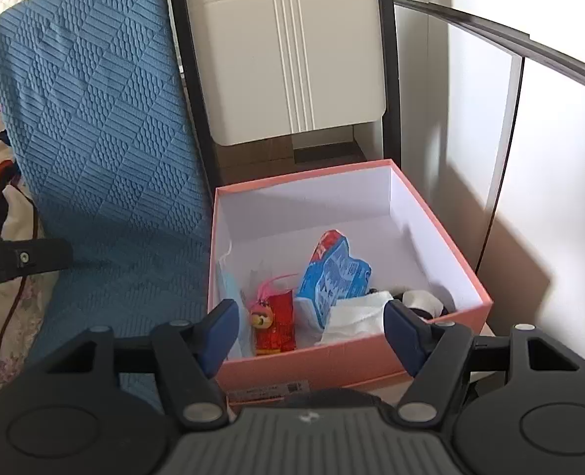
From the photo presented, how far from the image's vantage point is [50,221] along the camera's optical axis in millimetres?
610

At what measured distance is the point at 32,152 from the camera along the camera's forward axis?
0.53 meters

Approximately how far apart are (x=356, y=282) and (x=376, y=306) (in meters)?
0.07

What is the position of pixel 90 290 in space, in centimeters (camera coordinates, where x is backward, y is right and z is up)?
(-61.1, -37.9, -10.3)

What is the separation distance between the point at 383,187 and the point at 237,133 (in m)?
0.27

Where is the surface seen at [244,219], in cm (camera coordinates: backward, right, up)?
(-63.7, -8.4, 3.1)

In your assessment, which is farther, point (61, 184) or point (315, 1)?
point (61, 184)

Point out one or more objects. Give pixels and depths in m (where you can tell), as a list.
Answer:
- blue packet (330, 280): 0.507 m
- red pouch (276, 319): 0.493 m
- light blue face mask (231, 290)
- box (355, 354): 0.356 m

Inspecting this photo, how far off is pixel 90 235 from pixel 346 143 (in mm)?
1237

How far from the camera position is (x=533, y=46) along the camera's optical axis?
0.34m

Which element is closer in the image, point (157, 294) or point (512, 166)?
point (512, 166)

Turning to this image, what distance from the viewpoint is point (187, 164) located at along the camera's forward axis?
0.58 meters

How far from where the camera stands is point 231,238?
658 mm

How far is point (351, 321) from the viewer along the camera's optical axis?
0.44 metres

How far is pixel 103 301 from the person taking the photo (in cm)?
58.8

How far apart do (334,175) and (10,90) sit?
1.990ft

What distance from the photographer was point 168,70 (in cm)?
49.1

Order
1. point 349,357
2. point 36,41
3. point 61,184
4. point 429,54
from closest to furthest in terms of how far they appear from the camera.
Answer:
point 349,357 → point 36,41 → point 61,184 → point 429,54
